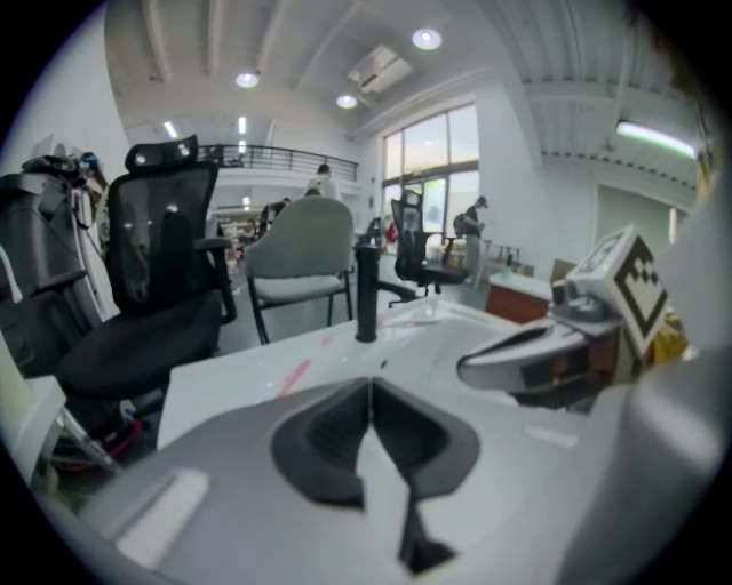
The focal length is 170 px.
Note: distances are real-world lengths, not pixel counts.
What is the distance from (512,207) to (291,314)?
13.735 feet

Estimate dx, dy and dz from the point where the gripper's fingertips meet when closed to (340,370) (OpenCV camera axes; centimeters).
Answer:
(-5.0, 7.1, 14.6)

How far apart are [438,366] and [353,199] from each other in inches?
267.34

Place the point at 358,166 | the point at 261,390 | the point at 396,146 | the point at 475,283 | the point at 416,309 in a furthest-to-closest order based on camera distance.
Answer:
the point at 358,166 → the point at 396,146 → the point at 475,283 → the point at 416,309 → the point at 261,390

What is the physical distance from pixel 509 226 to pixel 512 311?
2976mm

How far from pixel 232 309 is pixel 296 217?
14.57 inches

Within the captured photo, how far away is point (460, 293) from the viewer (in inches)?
98.95

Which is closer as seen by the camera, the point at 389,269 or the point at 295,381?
the point at 295,381

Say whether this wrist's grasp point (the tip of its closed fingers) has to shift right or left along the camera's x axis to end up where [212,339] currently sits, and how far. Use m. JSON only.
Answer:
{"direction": "left", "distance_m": 0.365}

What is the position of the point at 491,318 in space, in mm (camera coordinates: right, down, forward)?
(356, 75, 429)

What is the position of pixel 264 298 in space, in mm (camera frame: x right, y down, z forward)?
(-432, 29, 669)

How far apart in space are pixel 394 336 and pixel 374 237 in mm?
5027

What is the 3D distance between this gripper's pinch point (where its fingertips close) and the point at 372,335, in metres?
0.22

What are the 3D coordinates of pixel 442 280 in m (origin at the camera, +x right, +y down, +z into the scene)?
(0.576, -0.088, 1.258)

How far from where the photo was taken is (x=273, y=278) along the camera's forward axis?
572 millimetres

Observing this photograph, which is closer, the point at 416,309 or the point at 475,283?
the point at 416,309

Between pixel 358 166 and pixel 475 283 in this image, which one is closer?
pixel 475 283

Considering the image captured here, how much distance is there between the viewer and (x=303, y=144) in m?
4.21

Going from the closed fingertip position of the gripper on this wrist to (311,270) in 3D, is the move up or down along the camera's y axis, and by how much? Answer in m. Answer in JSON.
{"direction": "up", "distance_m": 0.133}

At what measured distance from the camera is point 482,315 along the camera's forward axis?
1.465ft

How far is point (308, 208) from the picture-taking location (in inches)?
19.53

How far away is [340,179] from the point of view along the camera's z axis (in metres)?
5.39

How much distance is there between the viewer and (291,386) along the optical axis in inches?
8.38

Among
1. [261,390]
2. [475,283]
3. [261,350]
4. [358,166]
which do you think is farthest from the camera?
[358,166]

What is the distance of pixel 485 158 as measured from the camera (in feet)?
8.79

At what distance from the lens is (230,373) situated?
0.21 meters

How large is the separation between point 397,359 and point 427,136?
591.5 cm
